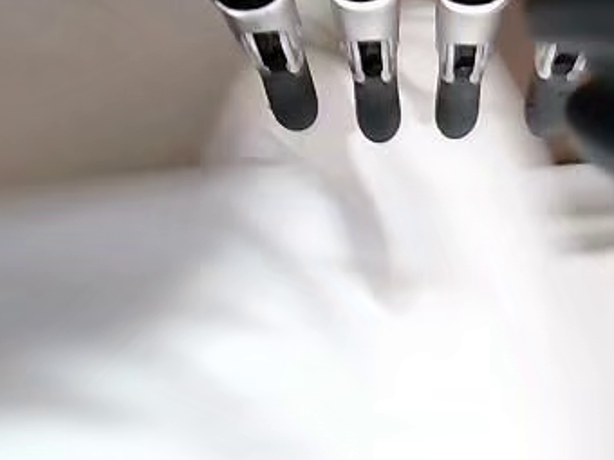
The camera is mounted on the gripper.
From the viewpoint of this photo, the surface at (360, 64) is 0.168m away.
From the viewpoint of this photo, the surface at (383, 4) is 0.151m away.
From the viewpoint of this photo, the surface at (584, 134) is 0.078m away.
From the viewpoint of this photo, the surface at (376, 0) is 0.149m away.
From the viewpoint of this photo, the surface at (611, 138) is 0.074m away.
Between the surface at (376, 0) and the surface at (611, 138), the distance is 0.091m.
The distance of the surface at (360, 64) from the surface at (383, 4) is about 0.021m.
